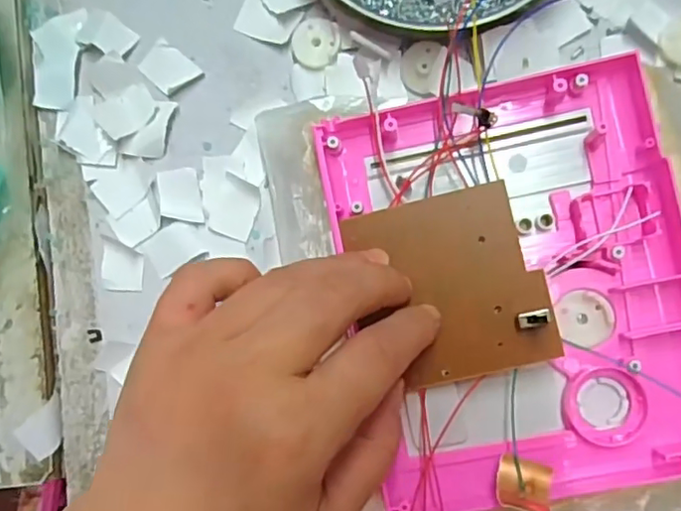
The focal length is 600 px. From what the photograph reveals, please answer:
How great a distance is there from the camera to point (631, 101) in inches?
9.29

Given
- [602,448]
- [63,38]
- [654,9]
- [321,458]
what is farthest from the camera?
[63,38]

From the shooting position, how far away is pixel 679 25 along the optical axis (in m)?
0.269

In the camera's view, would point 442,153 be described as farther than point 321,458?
Yes

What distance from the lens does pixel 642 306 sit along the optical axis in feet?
0.764

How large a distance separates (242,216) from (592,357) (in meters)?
0.167

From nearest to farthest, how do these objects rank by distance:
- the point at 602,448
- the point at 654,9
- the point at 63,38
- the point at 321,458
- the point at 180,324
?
the point at 321,458, the point at 180,324, the point at 602,448, the point at 654,9, the point at 63,38

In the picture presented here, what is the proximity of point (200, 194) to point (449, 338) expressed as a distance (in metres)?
0.139

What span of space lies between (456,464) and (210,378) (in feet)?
0.359

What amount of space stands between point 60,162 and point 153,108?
0.055 meters

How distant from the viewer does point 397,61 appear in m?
0.284

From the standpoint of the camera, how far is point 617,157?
0.785ft

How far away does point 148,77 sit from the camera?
29.7 cm

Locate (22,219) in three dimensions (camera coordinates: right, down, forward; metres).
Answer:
(-0.150, -0.017, 0.289)

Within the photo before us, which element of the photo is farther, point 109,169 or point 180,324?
point 109,169

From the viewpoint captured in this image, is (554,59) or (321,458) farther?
(554,59)

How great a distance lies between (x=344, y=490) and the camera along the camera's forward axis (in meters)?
0.198

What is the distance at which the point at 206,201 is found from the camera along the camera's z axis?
29.1 cm

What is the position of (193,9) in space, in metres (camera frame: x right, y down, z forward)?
(-0.072, -0.120, 0.299)

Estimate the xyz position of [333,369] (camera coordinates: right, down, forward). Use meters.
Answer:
(-0.002, 0.035, 0.184)

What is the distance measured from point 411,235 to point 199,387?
10.5cm

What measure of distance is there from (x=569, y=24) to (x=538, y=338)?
0.151m

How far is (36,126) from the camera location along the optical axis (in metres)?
0.300
